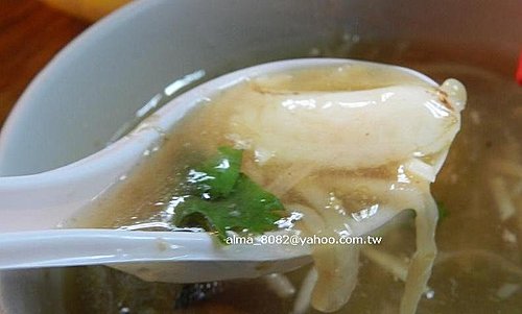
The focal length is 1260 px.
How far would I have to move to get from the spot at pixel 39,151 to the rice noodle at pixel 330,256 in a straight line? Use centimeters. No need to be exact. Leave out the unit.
6
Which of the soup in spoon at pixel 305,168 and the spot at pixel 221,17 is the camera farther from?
spot at pixel 221,17
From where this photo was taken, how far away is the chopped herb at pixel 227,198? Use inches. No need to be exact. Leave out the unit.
9
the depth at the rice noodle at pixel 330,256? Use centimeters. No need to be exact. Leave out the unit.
22
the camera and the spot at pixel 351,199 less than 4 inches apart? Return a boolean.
false
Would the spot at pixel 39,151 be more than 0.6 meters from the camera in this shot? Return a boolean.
false
